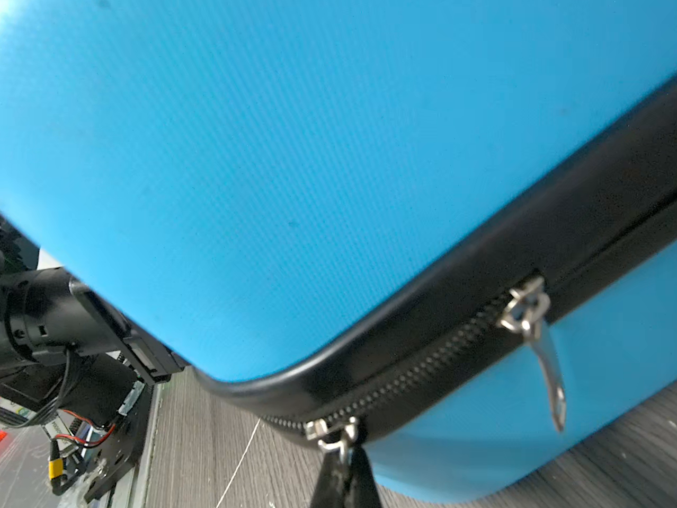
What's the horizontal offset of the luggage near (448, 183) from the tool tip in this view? right 0.018 m
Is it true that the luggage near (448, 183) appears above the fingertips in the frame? yes
